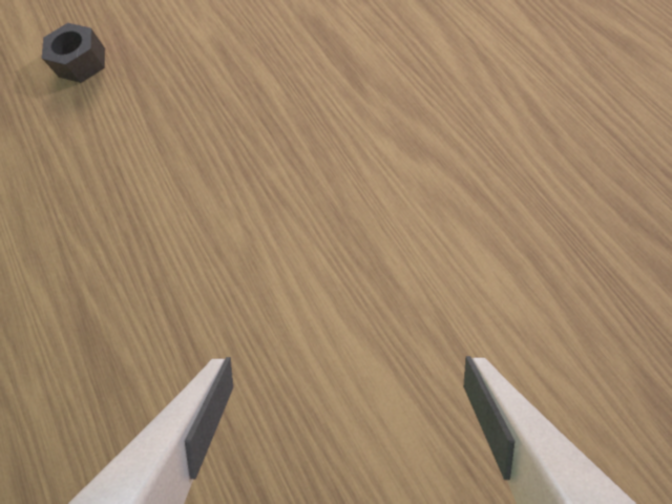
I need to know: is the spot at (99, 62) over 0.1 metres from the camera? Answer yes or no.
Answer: yes
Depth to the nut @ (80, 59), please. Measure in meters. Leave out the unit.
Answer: 0.284
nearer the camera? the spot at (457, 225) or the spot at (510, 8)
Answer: spot at (457, 225)
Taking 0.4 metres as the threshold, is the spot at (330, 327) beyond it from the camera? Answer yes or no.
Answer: no
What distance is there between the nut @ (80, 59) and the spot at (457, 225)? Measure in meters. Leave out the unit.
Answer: 0.258
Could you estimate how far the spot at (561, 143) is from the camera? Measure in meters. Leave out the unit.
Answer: 0.253
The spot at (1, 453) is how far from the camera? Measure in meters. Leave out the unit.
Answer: 0.212
